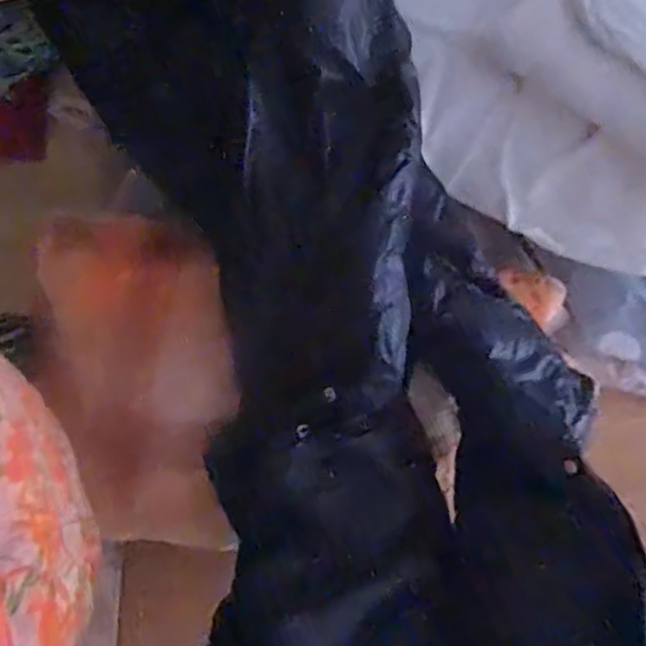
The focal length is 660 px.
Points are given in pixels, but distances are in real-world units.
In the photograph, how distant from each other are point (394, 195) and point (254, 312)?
183mm

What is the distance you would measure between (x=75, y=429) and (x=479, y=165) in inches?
18.85

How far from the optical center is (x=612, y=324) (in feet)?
2.751

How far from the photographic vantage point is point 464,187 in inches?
26.98

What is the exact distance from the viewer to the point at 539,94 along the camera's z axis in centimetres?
62.6

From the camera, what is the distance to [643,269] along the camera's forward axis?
71.2 centimetres

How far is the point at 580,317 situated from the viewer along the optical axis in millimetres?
849

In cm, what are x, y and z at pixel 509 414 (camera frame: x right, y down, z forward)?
(14.3, 6.3, 58.0)

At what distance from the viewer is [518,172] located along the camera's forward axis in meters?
0.674

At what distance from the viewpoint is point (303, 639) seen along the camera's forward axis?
0.524 m

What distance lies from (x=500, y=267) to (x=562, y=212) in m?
0.089

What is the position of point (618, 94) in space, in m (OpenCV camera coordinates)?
(0.265, -0.214, 0.610)

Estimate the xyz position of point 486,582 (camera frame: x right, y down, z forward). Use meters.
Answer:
(0.108, 0.172, 0.532)

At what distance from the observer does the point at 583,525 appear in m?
0.537

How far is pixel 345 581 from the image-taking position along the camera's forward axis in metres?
0.547
